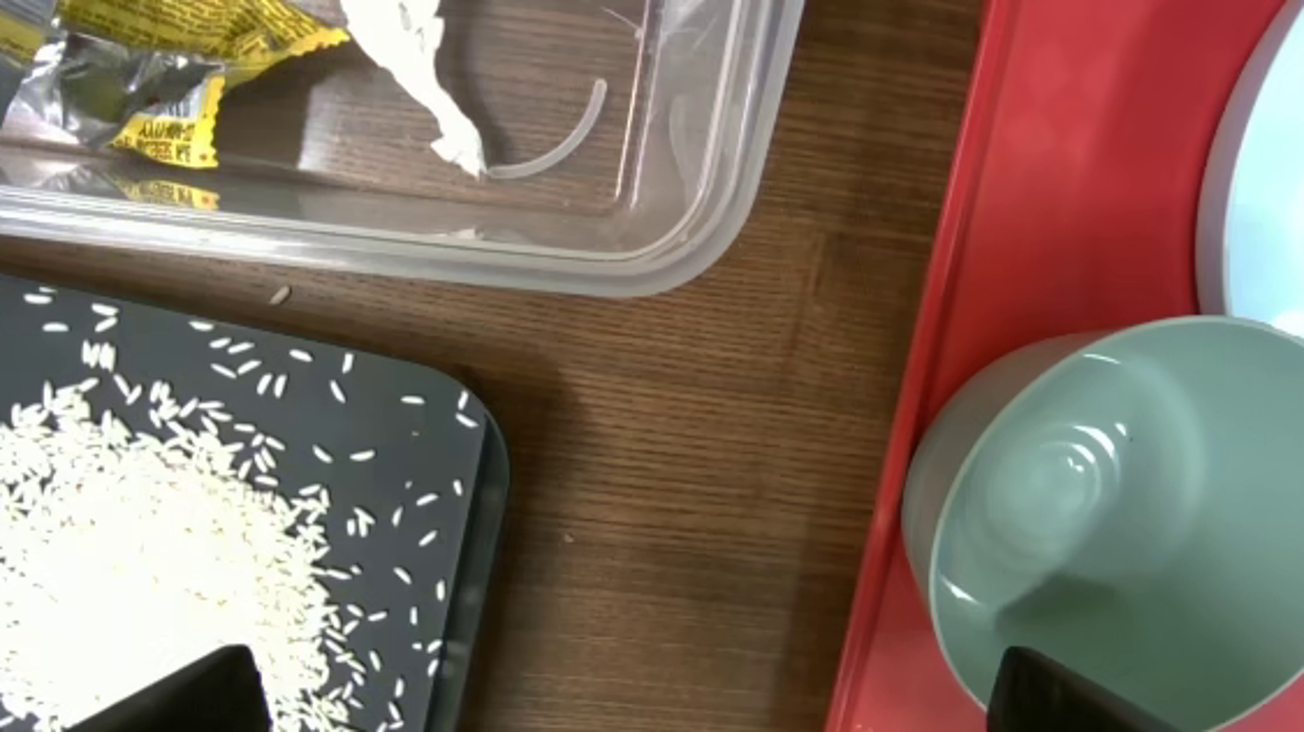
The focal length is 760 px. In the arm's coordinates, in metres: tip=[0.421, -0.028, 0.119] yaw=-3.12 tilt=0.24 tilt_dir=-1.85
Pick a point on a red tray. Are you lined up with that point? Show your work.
Red tray: at (1103, 77)
Where the gripper would land: (599, 434)
Error right in the image ≈ 0.139 m
Error up in the image ≈ 0.102 m
Image right, in the arm's axes = (cos(yaw), sin(yaw)) = (cos(-3.12), sin(-3.12)) = (-1.000, -0.022)
Image up, in the arm's axes = (-sin(yaw), cos(yaw)) = (0.022, -1.000)
Move = error right × image right + error up × image up = 0.139 × (-1.000, -0.022) + 0.102 × (0.022, -1.000) = (-0.137, -0.105) m
Goal = tip + move = (0.421, -0.028) + (-0.137, -0.105) = (0.284, -0.133) m
Distance to move = √((-0.137)² + (-0.105)²) = 0.173 m
Lined up (within 0.02 m)? 0.173 ≥ 0.02, so no
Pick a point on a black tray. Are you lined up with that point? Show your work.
Black tray: at (434, 441)
Where the gripper would land: (599, 434)
Error right in the image ≈ -0.047 m
Error up in the image ≈ -0.001 m
Image right, in the arm's axes = (cos(yaw), sin(yaw)) = (cos(-3.12), sin(-3.12)) = (-1.000, -0.022)
Image up, in the arm's axes = (-sin(yaw), cos(yaw)) = (0.022, -1.000)
Move = error right × image right + error up × image up = -0.047 × (-1.000, -0.022) + (-0.001) × (0.022, -1.000) = (0.047, 0.002) m
Goal = tip + move = (0.421, -0.028) + (0.047, 0.002) = (0.468, -0.026) m
Distance to move = √(0.047² + 0.002²) = 0.047 m
Lined up (within 0.02 m)? 0.047 ≥ 0.02, so no
